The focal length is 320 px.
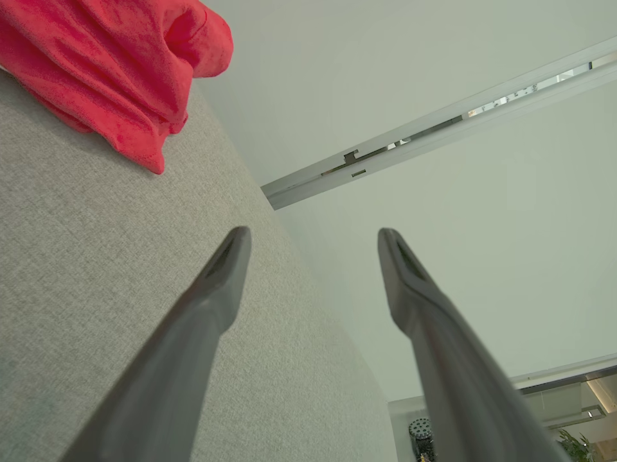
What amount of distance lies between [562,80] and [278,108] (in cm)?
58.7

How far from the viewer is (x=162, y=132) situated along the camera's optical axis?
247mm

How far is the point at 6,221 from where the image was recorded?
146 millimetres

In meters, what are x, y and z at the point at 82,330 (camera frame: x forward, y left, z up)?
(0.165, 0.122, -0.054)

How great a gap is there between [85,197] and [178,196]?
0.084 m

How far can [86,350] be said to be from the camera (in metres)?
0.163

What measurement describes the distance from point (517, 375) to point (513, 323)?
0.942ft

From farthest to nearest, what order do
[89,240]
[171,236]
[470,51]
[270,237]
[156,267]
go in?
[470,51] → [270,237] → [171,236] → [156,267] → [89,240]

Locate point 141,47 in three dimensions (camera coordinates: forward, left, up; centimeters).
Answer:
(17.4, 9.7, 10.7)

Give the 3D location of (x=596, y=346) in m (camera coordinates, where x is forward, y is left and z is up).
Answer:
(1.036, -0.962, -0.386)

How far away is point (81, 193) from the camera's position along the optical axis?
0.612 feet

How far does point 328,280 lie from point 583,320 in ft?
2.659

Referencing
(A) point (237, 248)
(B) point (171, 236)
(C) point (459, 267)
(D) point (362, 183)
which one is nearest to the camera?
(A) point (237, 248)

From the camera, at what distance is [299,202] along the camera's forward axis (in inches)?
31.71

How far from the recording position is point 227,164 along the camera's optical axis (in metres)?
0.383

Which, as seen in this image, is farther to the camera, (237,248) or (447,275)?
(447,275)

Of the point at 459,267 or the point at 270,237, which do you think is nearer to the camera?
the point at 270,237

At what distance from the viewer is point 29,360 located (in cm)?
14.0

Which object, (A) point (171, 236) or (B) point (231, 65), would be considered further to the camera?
(B) point (231, 65)

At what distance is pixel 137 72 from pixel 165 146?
0.297 feet

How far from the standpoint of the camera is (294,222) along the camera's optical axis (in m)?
0.838

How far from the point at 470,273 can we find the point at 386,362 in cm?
46.4

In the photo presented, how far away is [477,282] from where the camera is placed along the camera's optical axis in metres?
0.914
